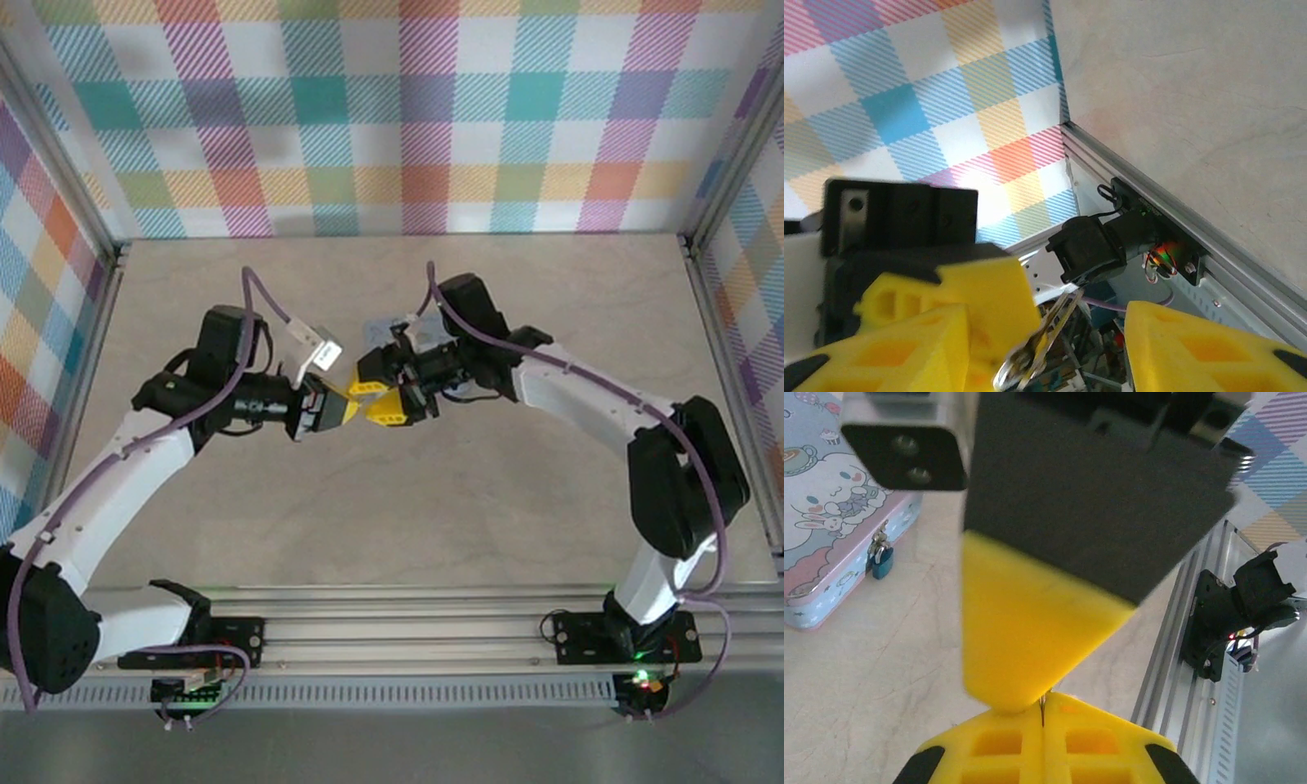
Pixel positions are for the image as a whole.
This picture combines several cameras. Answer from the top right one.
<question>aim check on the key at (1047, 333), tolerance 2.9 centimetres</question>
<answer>yes</answer>
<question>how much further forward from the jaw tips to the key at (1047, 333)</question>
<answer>approximately 0.006 metres</answer>
